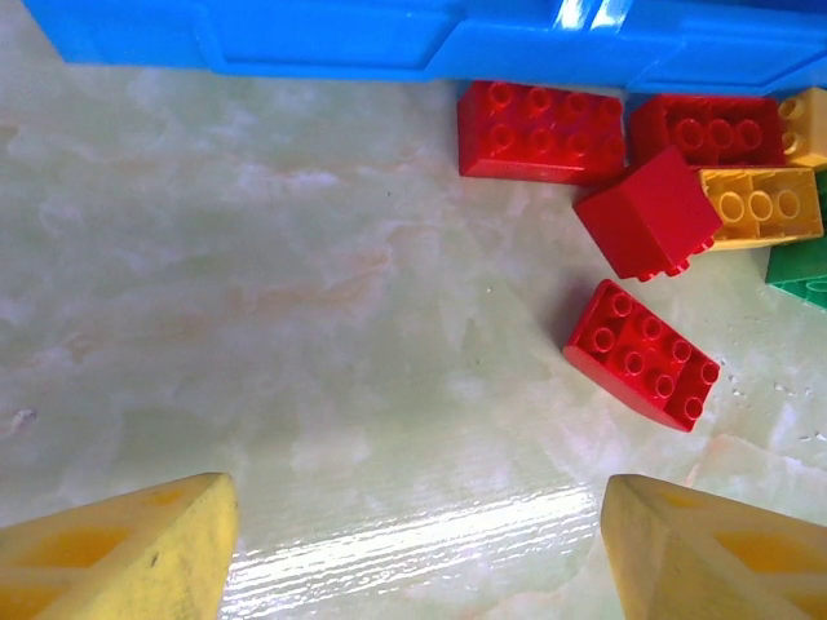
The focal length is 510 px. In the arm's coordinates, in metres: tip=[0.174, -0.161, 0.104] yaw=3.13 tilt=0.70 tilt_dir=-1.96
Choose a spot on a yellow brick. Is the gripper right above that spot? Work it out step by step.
Yellow brick: pixel (765, 206)
Spot straight below the gripper: (343, 423)
Offset right in the picture: about 0.178 m
Offset up in the picture: about 0.093 m
Picture right, in the arm's axes = (cos(yaw), sin(yaw)) = (cos(3.13), sin(3.13)) = (-1.000, 0.012)
Picture up, in the arm's axes = (-sin(yaw), cos(yaw)) = (-0.012, -1.000)
Move = offset right * picture right + offset up * picture up = 0.178 * (-1.000, 0.012) + 0.093 * (-0.012, -1.000) = (-0.179, -0.091) m
New position = tip + move = (0.174, -0.161) + (-0.179, -0.091) = (-0.005, -0.252) m
Distance to move = sqrt((-0.179)^2 + (-0.091)^2) = 0.201 m
Lined up (within 0.02 m)? 0.201 >= 0.02, so no
